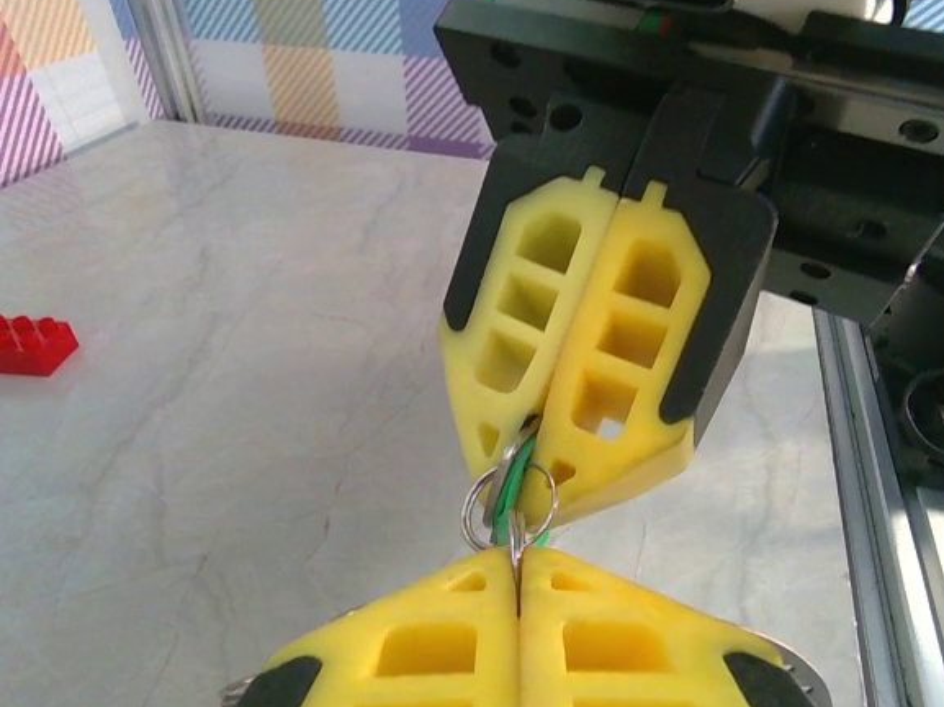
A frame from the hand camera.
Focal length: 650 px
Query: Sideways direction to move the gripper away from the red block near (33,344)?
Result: Right
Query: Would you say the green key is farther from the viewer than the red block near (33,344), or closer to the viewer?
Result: Closer
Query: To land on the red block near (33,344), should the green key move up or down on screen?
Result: Up
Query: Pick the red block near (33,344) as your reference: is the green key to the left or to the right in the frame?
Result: Right
